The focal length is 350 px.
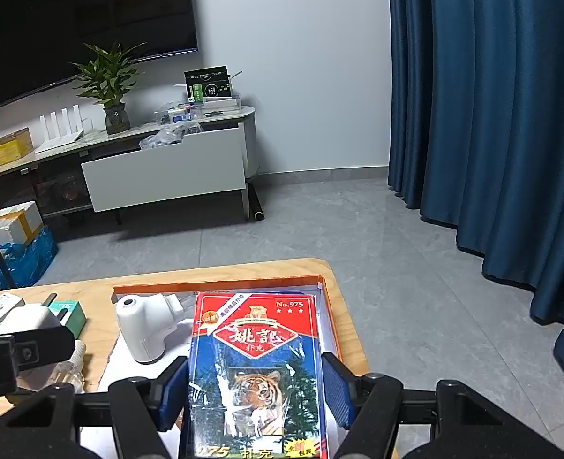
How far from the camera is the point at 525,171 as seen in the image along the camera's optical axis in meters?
0.825

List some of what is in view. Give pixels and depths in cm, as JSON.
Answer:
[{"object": "red-blue card box", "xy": [256, 371], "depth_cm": 12.1}]

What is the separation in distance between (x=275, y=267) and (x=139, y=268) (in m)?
0.878

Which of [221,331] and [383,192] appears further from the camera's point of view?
[383,192]

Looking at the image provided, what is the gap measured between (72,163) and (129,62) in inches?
19.55

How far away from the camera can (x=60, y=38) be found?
3.891 ft

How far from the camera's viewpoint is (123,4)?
1.190 metres

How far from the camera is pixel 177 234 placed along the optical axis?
1375 millimetres

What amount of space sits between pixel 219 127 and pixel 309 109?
54.1 centimetres

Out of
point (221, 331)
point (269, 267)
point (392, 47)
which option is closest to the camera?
point (221, 331)

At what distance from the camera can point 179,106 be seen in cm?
135.3

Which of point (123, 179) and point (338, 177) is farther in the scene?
point (338, 177)

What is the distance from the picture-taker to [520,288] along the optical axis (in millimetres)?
951

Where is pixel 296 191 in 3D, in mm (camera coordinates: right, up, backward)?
(69, 185, -1706)

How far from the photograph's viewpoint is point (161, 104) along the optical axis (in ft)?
4.916

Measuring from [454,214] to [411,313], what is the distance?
1.993 feet

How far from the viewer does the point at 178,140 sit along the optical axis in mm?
1194

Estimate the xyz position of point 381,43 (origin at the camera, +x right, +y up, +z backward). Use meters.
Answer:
(0.486, 0.904, -1.462)
